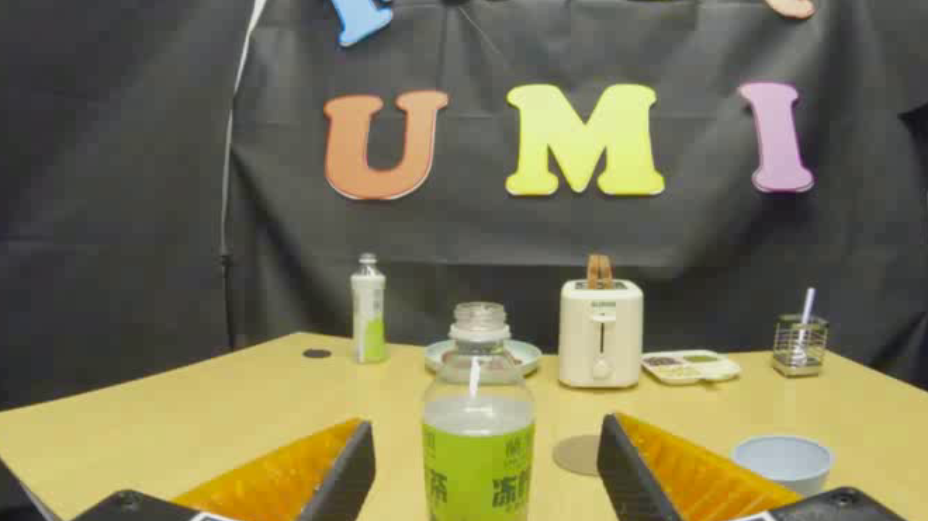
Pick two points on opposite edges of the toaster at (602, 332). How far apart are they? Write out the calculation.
True span ~ 11.8 cm
Edge pixels: (558, 332), (641, 332)
Apparent span = 641 - 558 = 83 px
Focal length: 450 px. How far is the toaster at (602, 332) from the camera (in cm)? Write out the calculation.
Depth = focal length * true span / apparent span = 450 * 11.8 / 83 = 64.0 cm
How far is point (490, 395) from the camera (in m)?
0.194
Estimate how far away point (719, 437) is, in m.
0.395
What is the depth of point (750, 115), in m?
0.866
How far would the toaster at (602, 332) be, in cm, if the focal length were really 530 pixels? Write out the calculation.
Depth = focal length * true span / apparent span = 530 * 11.8 / 83 = 75.3 cm
